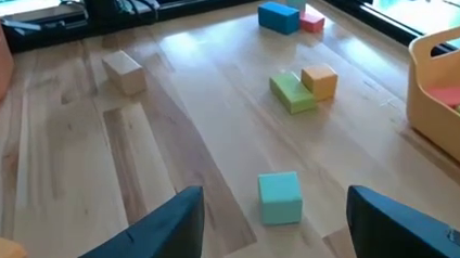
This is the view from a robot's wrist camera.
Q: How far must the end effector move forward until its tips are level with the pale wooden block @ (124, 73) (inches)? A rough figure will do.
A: 12 inches
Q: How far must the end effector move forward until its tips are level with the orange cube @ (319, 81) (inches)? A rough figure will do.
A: 11 inches
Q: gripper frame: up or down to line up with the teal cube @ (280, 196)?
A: Down
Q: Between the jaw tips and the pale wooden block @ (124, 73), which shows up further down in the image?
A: The jaw tips
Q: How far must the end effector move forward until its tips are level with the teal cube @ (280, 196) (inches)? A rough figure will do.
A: 5 inches
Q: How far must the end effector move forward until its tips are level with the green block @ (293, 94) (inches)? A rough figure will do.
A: 11 inches
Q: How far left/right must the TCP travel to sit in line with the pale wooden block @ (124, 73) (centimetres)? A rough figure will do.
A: Left 15 centimetres
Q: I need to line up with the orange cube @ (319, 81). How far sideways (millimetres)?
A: Right 67 millimetres
